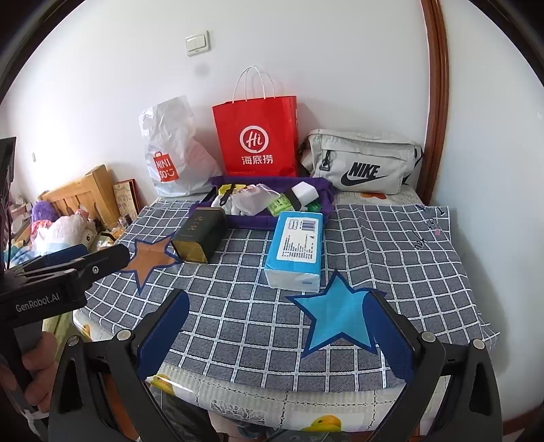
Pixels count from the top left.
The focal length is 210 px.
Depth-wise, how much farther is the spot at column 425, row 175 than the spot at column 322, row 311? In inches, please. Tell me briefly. by 12.3 inches
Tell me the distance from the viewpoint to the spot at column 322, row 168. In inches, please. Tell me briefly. Approximately 23.1 inches.
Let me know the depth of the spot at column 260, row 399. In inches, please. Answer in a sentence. It's about 8.5 inches away.
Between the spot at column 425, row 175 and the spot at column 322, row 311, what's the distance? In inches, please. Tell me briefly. About 26.5 inches.
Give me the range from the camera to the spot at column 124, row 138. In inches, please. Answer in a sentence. I'd say 27.7 inches.
